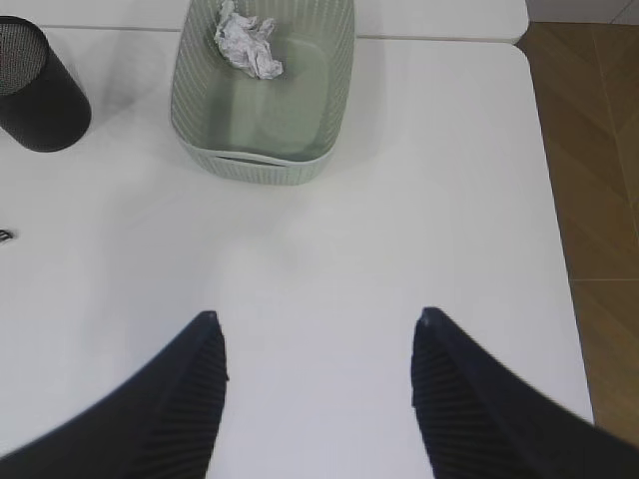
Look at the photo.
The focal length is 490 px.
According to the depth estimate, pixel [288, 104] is 532 mm from the camera.
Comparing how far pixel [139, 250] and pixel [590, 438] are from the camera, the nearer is pixel [590, 438].
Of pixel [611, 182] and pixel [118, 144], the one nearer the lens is pixel [118, 144].
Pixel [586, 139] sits 1307 mm from the camera.
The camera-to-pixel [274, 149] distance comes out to 515 mm.
